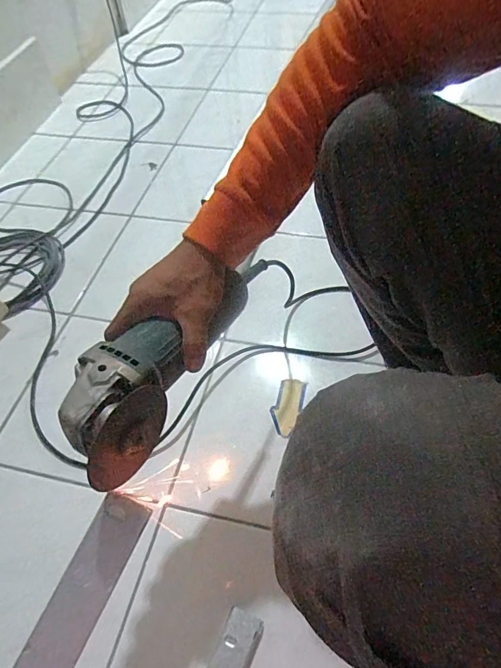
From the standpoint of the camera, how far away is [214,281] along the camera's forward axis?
388 mm

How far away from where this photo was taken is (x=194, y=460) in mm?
597

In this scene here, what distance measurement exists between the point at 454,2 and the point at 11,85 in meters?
1.231

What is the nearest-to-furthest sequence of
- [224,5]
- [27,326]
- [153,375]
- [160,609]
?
[153,375] → [160,609] → [27,326] → [224,5]

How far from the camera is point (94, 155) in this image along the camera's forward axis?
45.34 inches

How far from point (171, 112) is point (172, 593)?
3.849ft

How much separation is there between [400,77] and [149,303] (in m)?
0.264

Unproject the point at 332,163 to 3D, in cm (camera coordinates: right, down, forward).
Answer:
(7.0, -14.1, 37.9)

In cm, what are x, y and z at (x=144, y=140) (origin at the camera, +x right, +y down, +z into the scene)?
(-27.0, -47.9, 114.5)

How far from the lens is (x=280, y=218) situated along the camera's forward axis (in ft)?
1.379

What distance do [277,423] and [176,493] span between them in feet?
0.597

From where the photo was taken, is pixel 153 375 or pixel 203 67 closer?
pixel 153 375

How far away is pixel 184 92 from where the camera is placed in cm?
129.5

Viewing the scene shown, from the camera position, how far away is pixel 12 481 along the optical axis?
591mm

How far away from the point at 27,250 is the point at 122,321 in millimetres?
635

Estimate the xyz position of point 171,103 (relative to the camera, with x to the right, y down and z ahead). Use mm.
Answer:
(-219, -620, 1255)

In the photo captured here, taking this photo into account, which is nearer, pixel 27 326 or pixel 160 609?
pixel 160 609

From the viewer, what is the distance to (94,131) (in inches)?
47.04

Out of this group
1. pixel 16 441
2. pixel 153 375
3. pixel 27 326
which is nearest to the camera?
pixel 153 375

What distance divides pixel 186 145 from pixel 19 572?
100.4 cm

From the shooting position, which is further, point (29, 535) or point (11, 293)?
point (11, 293)

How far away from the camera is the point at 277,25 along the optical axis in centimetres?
154.3

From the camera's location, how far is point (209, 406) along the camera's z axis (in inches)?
26.02
